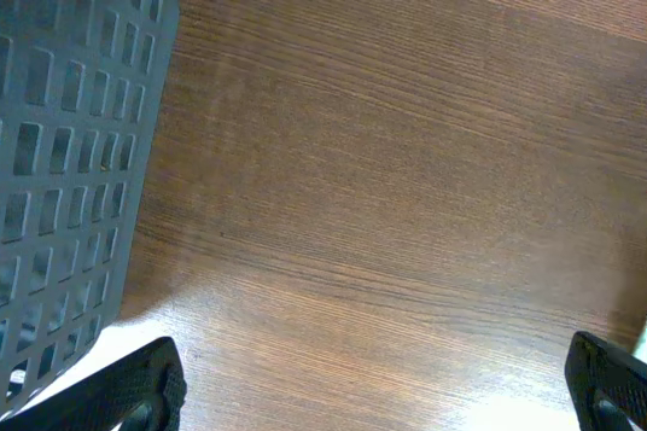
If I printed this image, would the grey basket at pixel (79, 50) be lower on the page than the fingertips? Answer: No.
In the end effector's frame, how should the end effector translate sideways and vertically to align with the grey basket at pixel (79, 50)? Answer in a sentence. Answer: Aligning the claw with the grey basket at pixel (79, 50) in the tool frame takes 170 mm to the left and 61 mm up.
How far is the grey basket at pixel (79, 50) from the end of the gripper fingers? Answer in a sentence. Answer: Right now, the grey basket is 247 mm from the gripper tips.
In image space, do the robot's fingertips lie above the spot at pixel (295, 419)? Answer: Yes.
